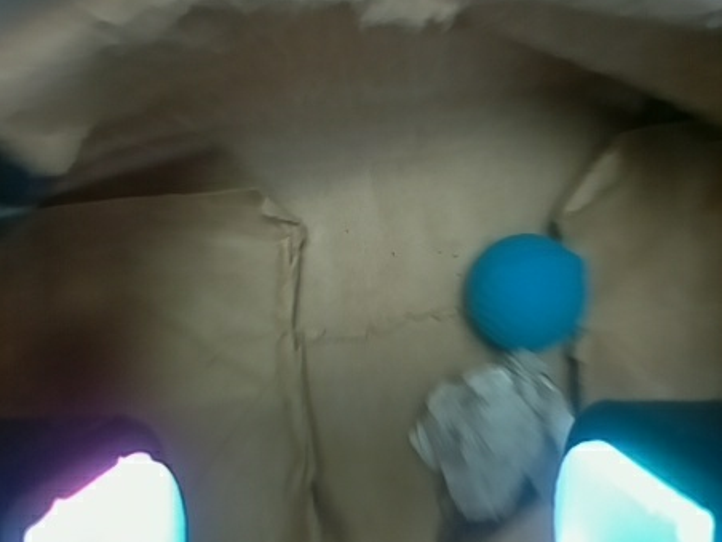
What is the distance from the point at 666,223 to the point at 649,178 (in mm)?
18

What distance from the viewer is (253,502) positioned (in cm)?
17.8

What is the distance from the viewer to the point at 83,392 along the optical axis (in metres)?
0.17

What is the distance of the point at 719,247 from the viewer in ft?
0.62

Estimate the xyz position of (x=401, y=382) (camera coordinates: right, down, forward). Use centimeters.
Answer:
(1.5, 4.0, 18.8)

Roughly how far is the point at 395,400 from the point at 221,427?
0.06m

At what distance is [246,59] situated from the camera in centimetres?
16.1

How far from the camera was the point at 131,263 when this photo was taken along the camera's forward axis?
173 millimetres

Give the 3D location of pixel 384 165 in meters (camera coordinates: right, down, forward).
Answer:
(0.008, -0.037, 0.185)

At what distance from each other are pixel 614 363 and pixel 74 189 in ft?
0.66

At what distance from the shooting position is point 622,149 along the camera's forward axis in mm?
195

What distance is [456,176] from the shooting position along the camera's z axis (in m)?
0.19

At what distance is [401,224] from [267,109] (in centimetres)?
6.0

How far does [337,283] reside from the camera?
0.18 metres

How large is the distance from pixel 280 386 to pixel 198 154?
0.08 metres

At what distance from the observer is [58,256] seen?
0.17 m

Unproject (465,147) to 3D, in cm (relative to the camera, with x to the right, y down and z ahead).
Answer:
(3.7, -4.4, 18.8)

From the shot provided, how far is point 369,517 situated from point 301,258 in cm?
9.5
